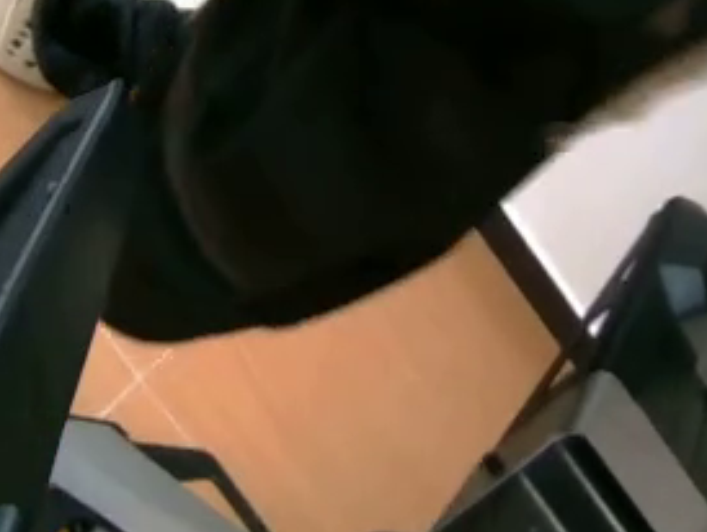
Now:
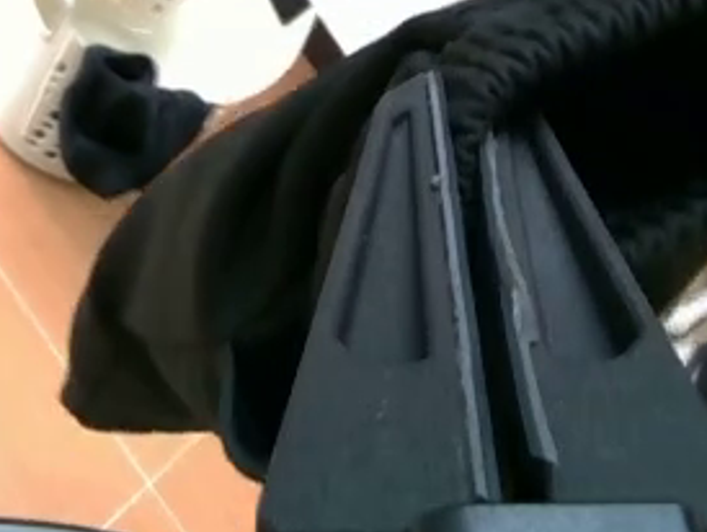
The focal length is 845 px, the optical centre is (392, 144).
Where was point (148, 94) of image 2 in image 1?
[121, 2]
